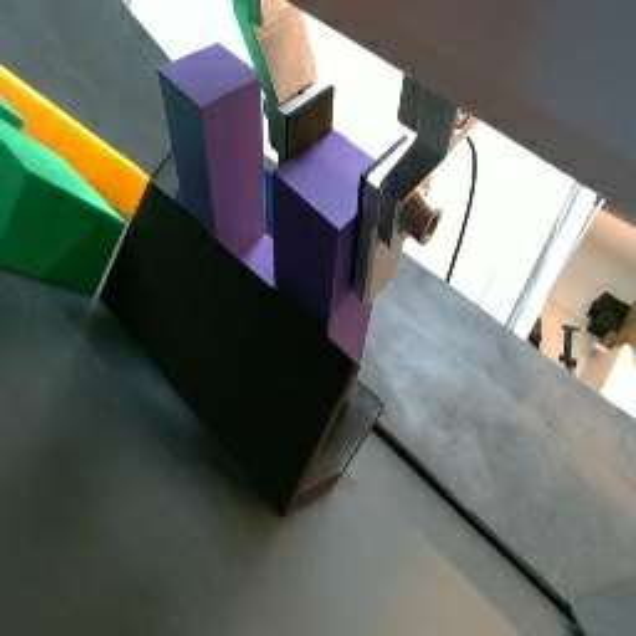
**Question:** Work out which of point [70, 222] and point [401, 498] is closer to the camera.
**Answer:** Point [70, 222]

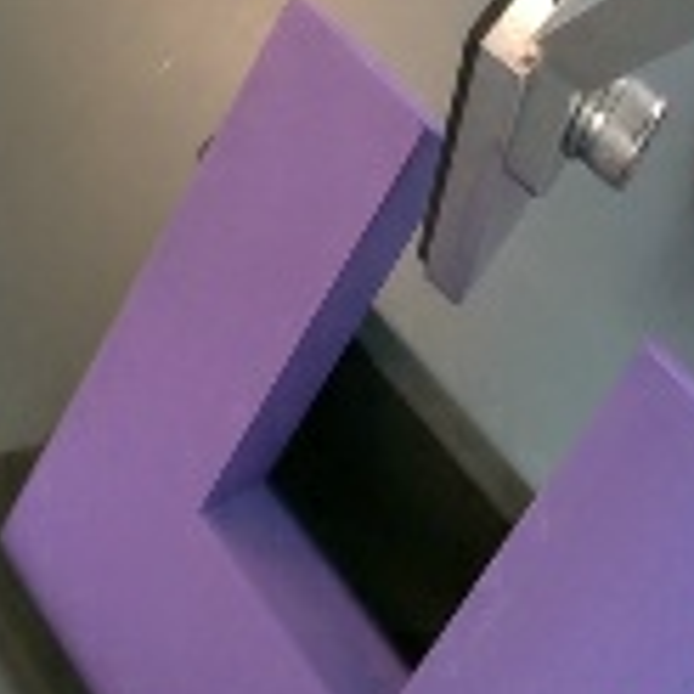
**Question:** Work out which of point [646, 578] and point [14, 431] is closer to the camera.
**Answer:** Point [646, 578]

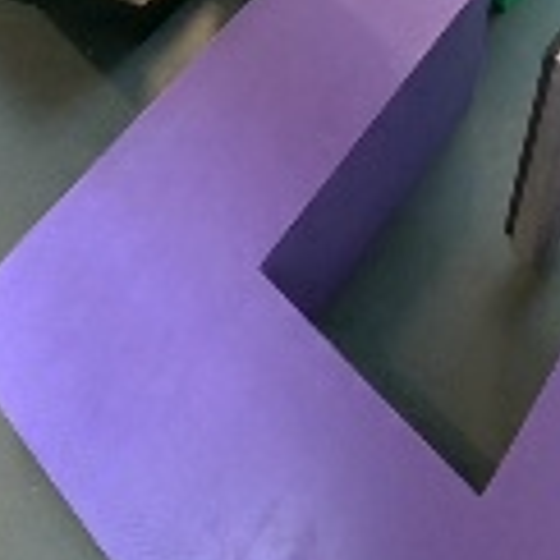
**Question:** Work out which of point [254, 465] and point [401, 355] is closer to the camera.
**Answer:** Point [254, 465]

